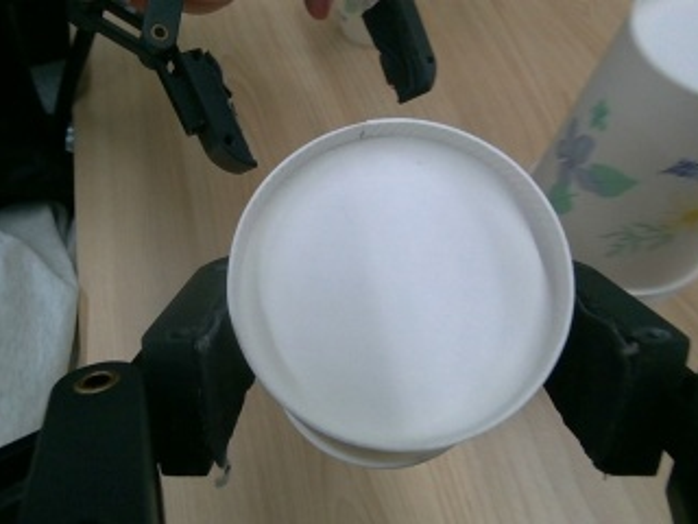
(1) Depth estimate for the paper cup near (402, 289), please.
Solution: 74 mm
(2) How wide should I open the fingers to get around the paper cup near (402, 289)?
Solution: 52 mm
